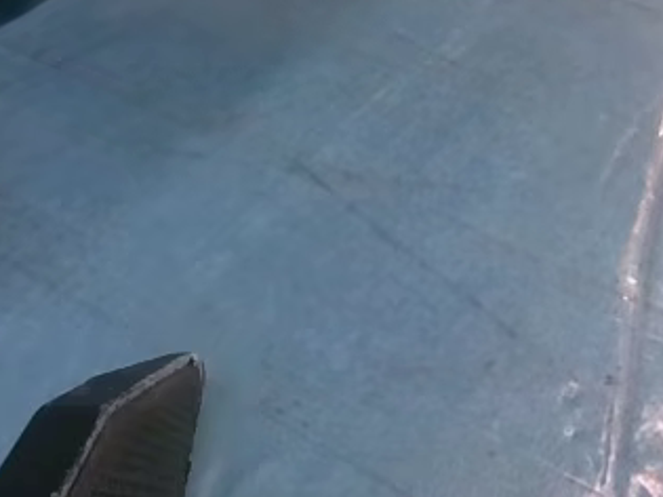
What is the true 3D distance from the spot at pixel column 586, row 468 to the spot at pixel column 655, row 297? roughly 3.3 cm
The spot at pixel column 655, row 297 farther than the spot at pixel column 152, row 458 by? roughly 3.8 cm
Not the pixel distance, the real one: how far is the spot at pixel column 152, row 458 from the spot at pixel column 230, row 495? roughly 2.0 cm
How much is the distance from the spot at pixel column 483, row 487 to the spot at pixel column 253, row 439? roughly 3.1 cm
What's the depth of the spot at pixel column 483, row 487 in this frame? roughly 10.4 cm
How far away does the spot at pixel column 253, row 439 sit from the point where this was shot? roughly 10.8 cm
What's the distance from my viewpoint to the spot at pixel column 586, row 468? roughly 10.5 cm
